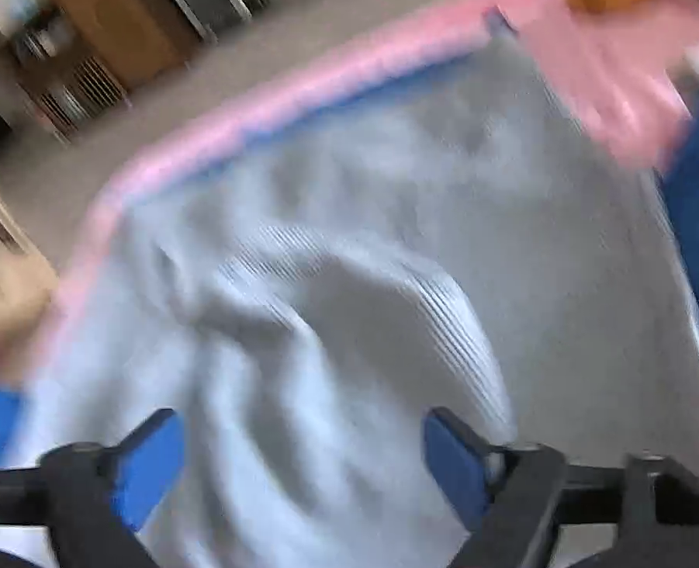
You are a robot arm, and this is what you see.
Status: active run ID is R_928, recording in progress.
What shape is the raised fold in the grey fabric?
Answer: The raised fold is curved, like an arch.
If you measured straight from the pink-covered table located at column 589, row 57 to the grey ribbed knit sweater located at column 372, row 289 with a ruler, what would you get? Answer in cm. Leave out the unit.
Answer: 27.0
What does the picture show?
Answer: A blurry view of a wrinkled grey ribbed fabric lying on a pink-edged surface, with two gripper fingers in front of it.
Are the camera and the pink-covered table located at column 589, row 57 separated by more than 90 cm? Yes or no?
Answer: No
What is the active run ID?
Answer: The active run ID is R_928.
Range to the spot at column 579, row 417? Answer in cm. Leave out the unit.
Answer: 22.1
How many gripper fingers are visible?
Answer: Two gripper fingers.
